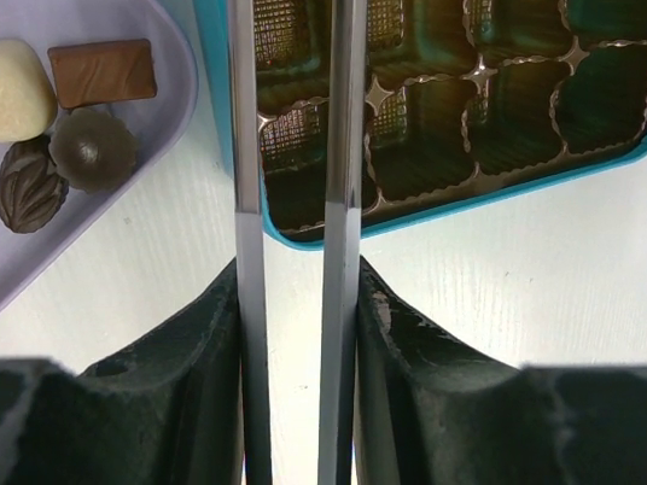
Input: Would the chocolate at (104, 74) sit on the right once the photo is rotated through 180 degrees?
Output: Yes.
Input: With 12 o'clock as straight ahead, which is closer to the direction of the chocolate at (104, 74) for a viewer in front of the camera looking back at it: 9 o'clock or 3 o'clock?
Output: 3 o'clock.
